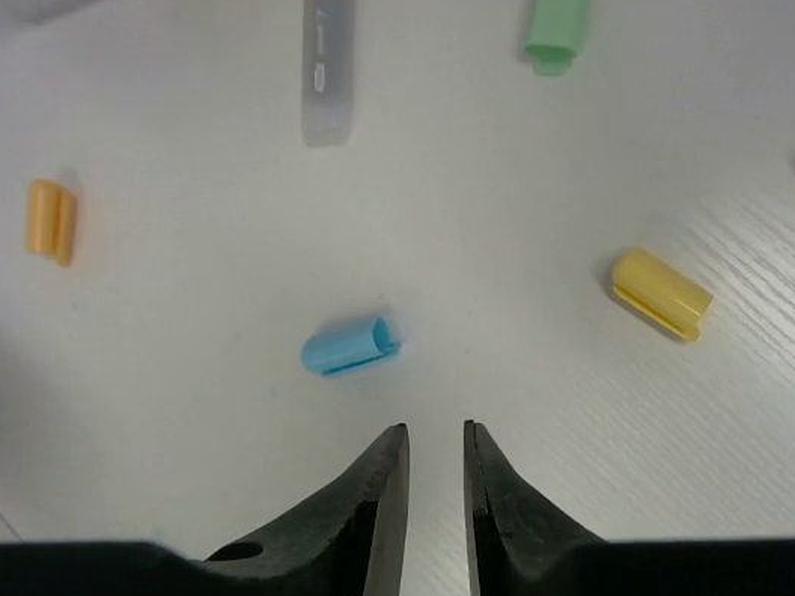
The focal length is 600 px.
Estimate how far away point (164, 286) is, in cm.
32.1
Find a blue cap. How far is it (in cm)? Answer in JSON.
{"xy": [353, 348], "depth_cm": 27.4}
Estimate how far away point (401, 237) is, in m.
0.285
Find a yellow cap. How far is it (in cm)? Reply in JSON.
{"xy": [661, 291], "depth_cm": 23.8}
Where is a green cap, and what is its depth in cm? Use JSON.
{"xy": [556, 23], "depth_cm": 24.7}
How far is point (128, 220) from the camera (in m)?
0.326
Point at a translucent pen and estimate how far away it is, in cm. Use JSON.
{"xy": [328, 66], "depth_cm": 27.9}
